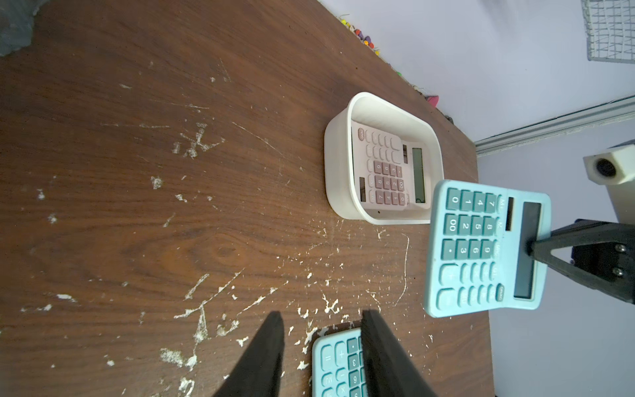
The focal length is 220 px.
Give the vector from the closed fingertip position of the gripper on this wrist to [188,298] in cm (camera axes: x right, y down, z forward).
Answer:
(-11.8, 3.6, 10.5)

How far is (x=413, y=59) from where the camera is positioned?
1.588ft

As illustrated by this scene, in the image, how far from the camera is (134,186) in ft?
0.612

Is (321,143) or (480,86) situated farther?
(480,86)

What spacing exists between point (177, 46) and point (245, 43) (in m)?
0.077

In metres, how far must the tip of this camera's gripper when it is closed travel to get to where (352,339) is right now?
0.236

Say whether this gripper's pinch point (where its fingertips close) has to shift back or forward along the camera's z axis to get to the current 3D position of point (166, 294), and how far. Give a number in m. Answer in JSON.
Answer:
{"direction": "forward", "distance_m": 0.096}

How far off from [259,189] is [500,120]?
0.757 metres

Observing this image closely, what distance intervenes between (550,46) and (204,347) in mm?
731

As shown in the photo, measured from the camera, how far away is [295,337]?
0.258 meters

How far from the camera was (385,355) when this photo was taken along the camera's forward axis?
0.068m

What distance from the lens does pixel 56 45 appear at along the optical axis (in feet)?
0.553

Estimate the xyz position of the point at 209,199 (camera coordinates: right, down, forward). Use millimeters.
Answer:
(-109, 4, 221)

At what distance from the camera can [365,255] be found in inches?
13.77

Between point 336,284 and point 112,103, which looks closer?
point 112,103

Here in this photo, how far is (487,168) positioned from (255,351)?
907 millimetres

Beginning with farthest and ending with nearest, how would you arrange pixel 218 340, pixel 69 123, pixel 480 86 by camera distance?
1. pixel 480 86
2. pixel 218 340
3. pixel 69 123

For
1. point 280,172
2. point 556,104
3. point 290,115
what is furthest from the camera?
point 556,104

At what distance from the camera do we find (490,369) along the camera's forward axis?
0.595 m

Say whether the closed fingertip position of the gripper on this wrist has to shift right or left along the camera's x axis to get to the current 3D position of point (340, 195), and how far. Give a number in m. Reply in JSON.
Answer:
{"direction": "right", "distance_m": 0.026}

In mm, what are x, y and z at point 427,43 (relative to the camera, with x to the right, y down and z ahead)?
(216, -286, 448)

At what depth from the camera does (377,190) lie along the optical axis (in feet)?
1.081

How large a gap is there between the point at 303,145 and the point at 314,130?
0.031 metres

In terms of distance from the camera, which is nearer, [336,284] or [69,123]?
[69,123]

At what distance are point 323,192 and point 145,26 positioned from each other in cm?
24.4

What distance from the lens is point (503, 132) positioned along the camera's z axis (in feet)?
2.339

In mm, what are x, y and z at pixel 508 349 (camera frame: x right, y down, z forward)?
(529, 404, 622)
